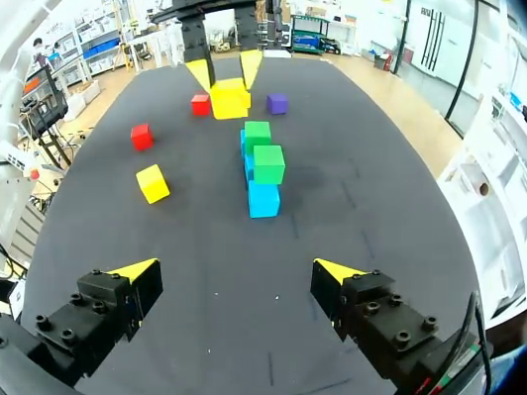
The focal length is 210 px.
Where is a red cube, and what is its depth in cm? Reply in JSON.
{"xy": [142, 137], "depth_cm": 29.6}
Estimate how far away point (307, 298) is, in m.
0.173
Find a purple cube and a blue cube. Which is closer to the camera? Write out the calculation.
Purple cube: at (275, 101), depth: about 34.3 cm
Blue cube: at (263, 195), depth: about 21.3 cm
Compare the depths: 21.3 < 34.3
Closer to the camera: blue cube
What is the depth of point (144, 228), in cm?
22.4
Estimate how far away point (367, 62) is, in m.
3.112
